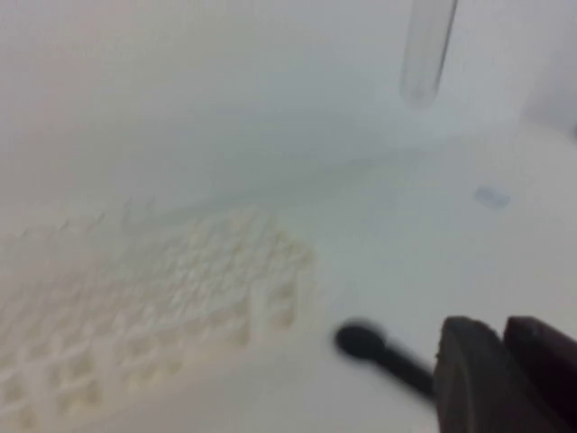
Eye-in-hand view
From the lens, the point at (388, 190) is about 0.606 m away.
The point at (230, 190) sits 0.597 m from the camera.
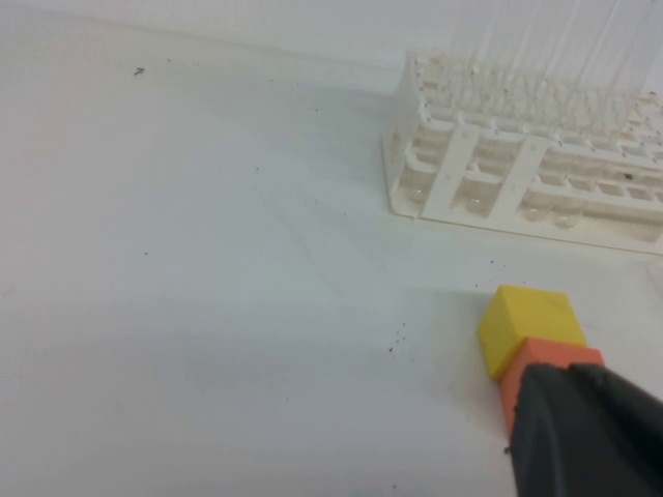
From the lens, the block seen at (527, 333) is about 0.274 m away.
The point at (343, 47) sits 0.582 m from the camera.
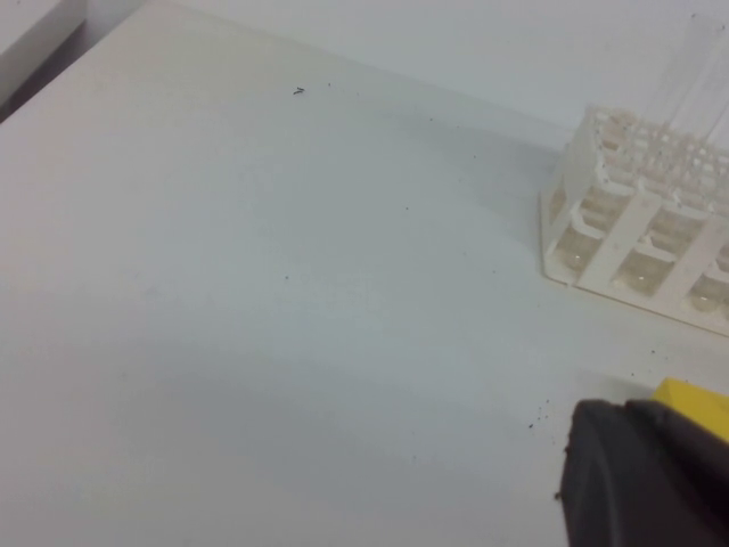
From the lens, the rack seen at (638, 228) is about 0.438 m away.
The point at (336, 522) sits 0.301 m from the camera.
